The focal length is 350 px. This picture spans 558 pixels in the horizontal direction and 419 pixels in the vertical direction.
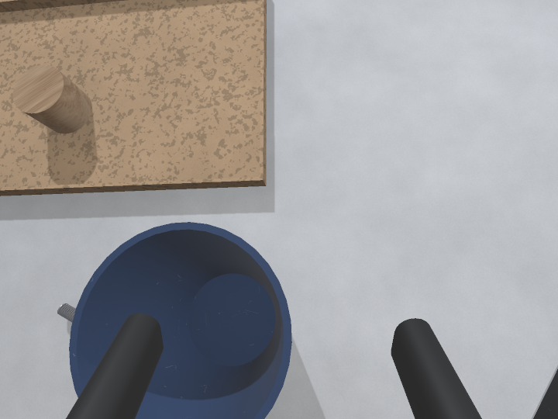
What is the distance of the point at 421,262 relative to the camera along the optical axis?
21.2 cm

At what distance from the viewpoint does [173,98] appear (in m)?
0.254

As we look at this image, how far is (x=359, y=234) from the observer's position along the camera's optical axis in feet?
0.720

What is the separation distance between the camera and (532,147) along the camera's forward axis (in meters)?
0.221

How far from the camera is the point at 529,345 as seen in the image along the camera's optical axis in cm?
19.5

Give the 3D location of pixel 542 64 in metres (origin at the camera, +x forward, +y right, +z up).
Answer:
(0.233, 0.177, 0.097)

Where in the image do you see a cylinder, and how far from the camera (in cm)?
[52,99], 22.8 cm

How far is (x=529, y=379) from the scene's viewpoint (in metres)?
0.191

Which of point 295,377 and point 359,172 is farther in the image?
point 359,172

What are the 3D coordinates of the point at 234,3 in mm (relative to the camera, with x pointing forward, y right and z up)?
(268, -34, 159)

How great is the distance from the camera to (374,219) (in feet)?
0.724

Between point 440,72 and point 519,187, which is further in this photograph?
point 440,72

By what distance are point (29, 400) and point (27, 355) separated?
0.027 metres

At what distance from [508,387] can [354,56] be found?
0.749 ft

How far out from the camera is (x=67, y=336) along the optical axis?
0.224m

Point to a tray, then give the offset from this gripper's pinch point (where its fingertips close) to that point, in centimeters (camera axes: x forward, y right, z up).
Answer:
(140,94), offset (13.7, -10.2, 13.0)

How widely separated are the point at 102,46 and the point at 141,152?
9.9cm

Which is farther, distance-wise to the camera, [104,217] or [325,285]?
[104,217]

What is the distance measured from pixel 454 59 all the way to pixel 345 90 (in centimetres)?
7.8

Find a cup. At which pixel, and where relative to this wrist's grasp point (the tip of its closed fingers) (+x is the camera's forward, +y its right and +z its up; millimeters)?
(194, 321), offset (93, -52, -25)
